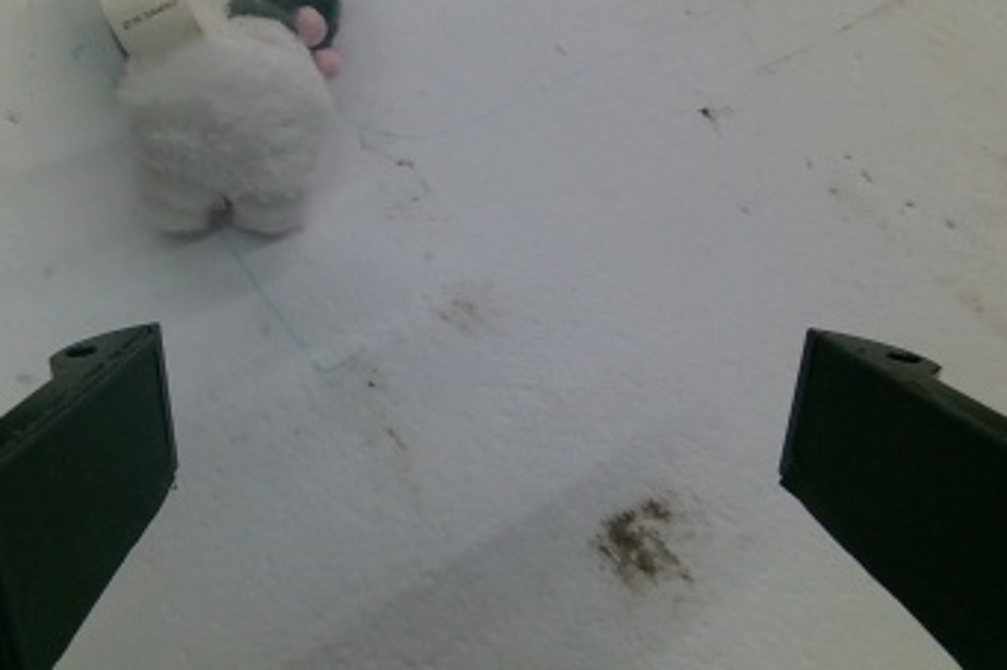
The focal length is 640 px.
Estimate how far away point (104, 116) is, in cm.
20.1
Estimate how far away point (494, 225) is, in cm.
19.6
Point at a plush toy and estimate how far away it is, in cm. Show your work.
Position in the image: (222, 98)
Edge pixels: (122, 97), (329, 97)
Apparent size = 329 - 122 = 207 px
True size ≈ 4.7 cm
Distance = focal length * true size / apparent size = 640 * 4.7 / 207 = 14.5 cm
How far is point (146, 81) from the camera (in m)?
0.141
